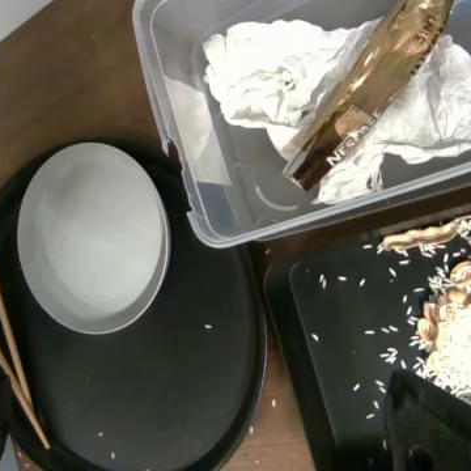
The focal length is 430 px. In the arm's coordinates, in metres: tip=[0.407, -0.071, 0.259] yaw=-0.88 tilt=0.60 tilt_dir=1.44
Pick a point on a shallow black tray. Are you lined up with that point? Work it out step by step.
Shallow black tray: pixel (331, 313)
Where the gripper would land, going straight down: (338, 279)
Error right in the picture ≈ -0.005 m
Error up in the picture ≈ -0.027 m
Picture right, in the arm's axes = (cos(yaw), sin(yaw)) = (cos(-0.88), sin(-0.88)) = (0.637, -0.771)
Picture up, in the arm's axes = (-sin(yaw), cos(yaw)) = (0.771, 0.637)
Move = error right · picture right + error up · picture up = -0.005 · (0.637, -0.771) + (-0.027) · (0.771, 0.637) = (-0.024, -0.013) m
Target = tip + move = (0.407, -0.071) + (-0.024, -0.013) = (0.383, -0.084) m
Length of the move = √((-0.024)² + (-0.013)²) = 0.027 m
Lined up (within 0.02 m)? 0.027 ≥ 0.02, so no
